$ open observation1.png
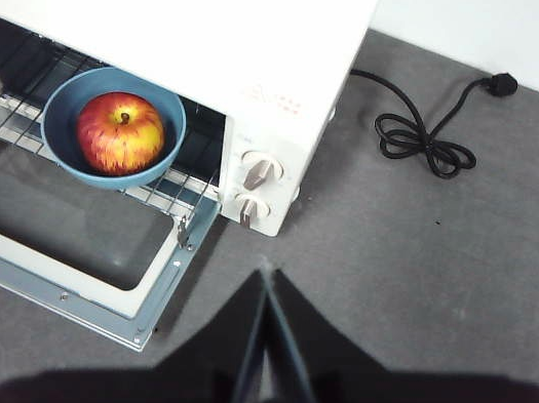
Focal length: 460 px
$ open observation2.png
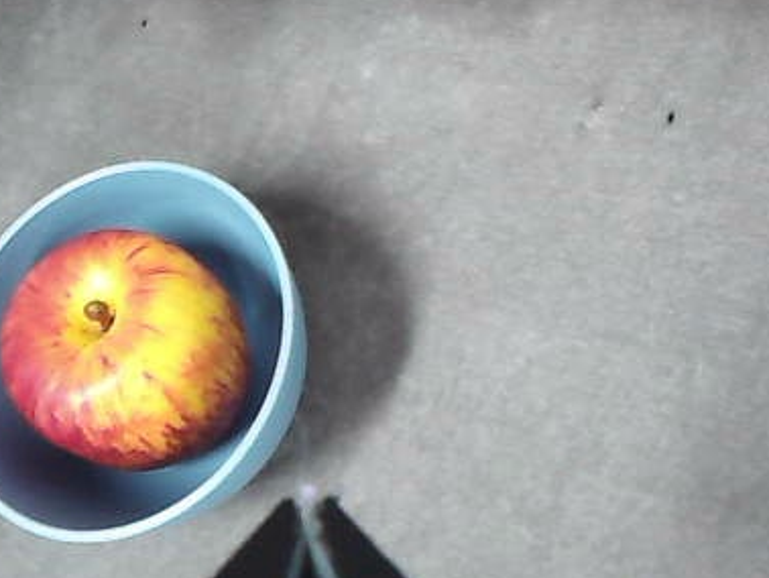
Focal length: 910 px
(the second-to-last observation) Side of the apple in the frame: left.
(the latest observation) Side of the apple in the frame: left.
